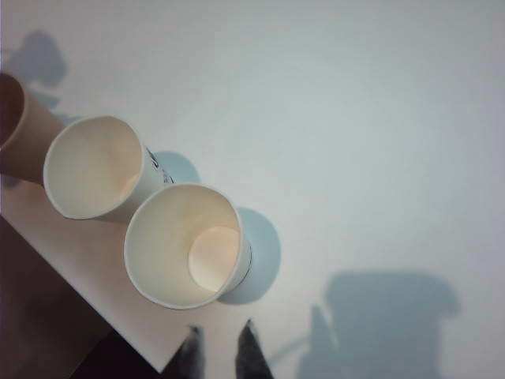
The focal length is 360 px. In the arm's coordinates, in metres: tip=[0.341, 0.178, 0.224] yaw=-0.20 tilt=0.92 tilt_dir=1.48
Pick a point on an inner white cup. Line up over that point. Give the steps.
Inner white cup: pixel (188, 248)
Where the gripper would land: (283, 326)
Offset right in the image ~ -0.079 m
Offset up in the image ~ 0.058 m
Image right, in the arm's axes = (cos(yaw), sin(yaw)) = (cos(-0.20), sin(-0.20)) = (0.980, -0.199)
Image up, in the arm's axes = (-sin(yaw), cos(yaw)) = (0.199, 0.980)
Move = offset right * image right + offset up * image up = -0.079 * (0.980, -0.199) + 0.058 * (0.199, 0.980) = (-0.066, 0.073) m
New position = tip + move = (0.341, 0.178) + (-0.066, 0.073) = (0.275, 0.251) m
Length of the move = sqrt((-0.066)**2 + 0.073**2) = 0.098 m
Lined up to begin with (within 0.02 m)? 0.098 >= 0.02, so no
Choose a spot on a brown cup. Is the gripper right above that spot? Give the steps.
Brown cup: pixel (28, 126)
Where the gripper would land: (283, 326)
Offset right in the image ~ -0.179 m
Offset up in the image ~ 0.132 m
Image right, in the arm's axes = (cos(yaw), sin(yaw)) = (cos(-0.20), sin(-0.20)) = (0.980, -0.199)
Image up, in the arm's axes = (-sin(yaw), cos(yaw)) = (0.199, 0.980)
Move = offset right * image right + offset up * image up = -0.179 * (0.980, -0.199) + 0.132 * (0.199, 0.980) = (-0.149, 0.165) m
New position = tip + move = (0.341, 0.178) + (-0.149, 0.165) = (0.192, 0.343) m
Length of the move = sqrt((-0.149)**2 + 0.165**2) = 0.222 m
Lined up (within 0.02 m)? 0.222 >= 0.02, so no
